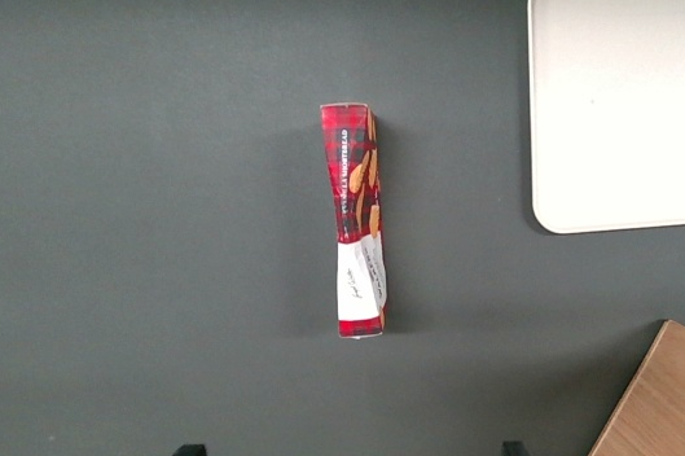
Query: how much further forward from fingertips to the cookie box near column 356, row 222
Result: The cookie box near column 356, row 222: 30.2 cm.
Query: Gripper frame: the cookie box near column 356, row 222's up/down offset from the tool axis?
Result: You need 6.1 cm up.
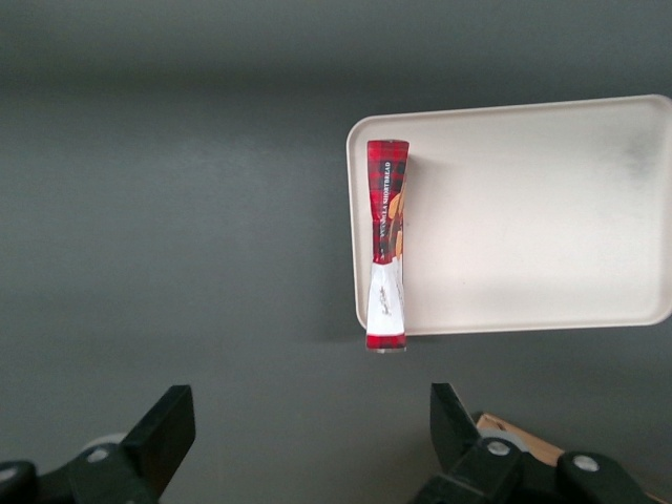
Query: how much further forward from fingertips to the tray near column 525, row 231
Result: The tray near column 525, row 231: 32.5 cm.
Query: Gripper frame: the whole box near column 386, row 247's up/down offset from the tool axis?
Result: You need 2.3 cm up.
